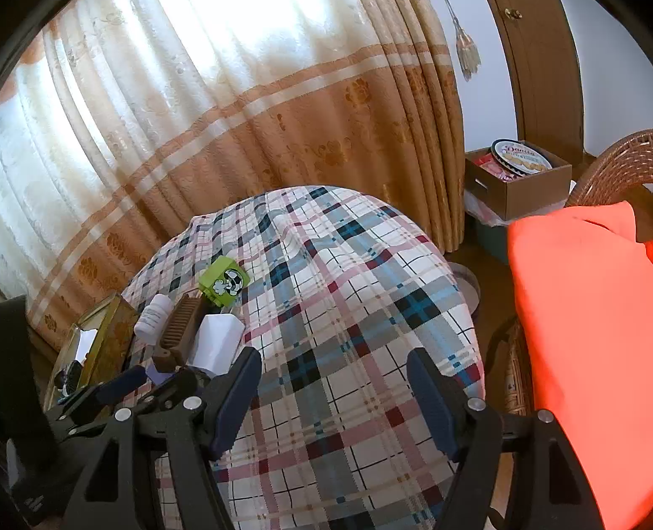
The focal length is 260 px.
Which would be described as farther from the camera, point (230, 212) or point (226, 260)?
point (230, 212)

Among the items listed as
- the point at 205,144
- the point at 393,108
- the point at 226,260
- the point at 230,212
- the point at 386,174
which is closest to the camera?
the point at 226,260

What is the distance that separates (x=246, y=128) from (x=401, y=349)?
1.883ft

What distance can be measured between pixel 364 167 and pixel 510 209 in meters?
0.463

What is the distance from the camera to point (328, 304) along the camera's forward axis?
0.185 m

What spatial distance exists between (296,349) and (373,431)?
80mm

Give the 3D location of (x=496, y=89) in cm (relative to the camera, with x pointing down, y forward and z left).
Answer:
(-73.1, 69.4, -67.5)

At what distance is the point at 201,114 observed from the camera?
0.436 m

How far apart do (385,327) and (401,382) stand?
1.47 inches

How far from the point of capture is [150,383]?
0.663 feet

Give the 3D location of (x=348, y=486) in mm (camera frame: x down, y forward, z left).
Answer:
(105, 89, -10)

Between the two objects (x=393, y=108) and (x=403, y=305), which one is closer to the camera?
(x=403, y=305)

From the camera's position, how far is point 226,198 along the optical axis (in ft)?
1.913

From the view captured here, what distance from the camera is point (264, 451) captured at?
120 mm

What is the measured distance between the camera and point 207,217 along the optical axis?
1.443ft

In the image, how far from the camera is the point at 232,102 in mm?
476

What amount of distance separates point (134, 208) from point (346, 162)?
1.917ft

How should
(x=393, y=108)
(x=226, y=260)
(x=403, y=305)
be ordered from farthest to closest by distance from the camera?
(x=393, y=108)
(x=226, y=260)
(x=403, y=305)

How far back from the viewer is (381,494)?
0.080 m

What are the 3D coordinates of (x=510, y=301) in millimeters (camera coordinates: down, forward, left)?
(104, 663, -585)

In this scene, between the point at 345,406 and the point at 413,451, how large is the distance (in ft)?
0.148

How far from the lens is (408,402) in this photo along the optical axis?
0.364 feet

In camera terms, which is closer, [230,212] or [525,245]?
[525,245]
